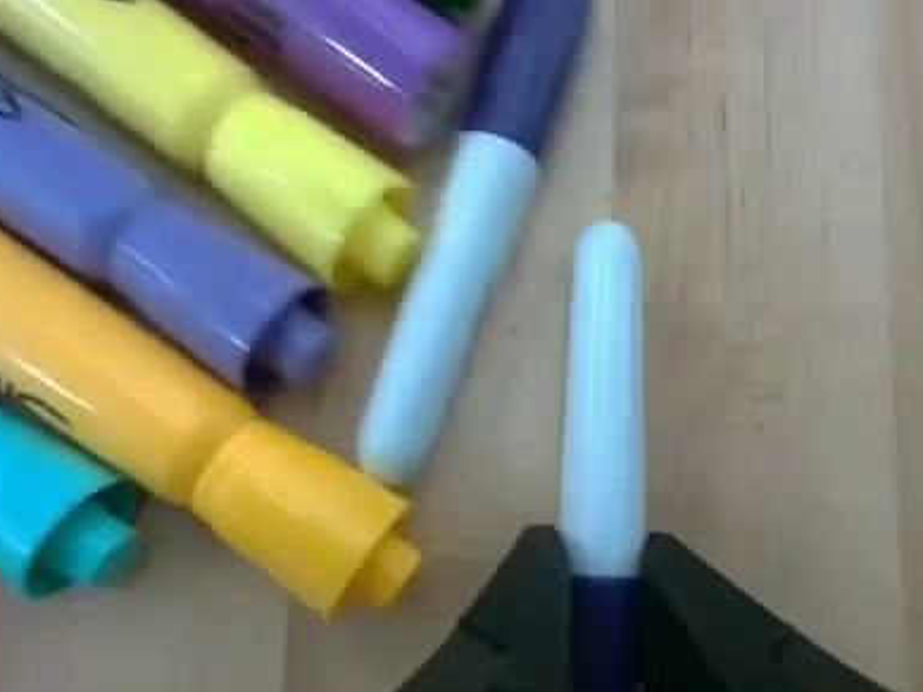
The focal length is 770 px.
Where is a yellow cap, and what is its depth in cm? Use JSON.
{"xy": [300, 510], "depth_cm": 10.1}
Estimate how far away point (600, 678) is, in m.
0.093
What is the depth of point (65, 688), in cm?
10.7
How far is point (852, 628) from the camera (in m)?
0.125
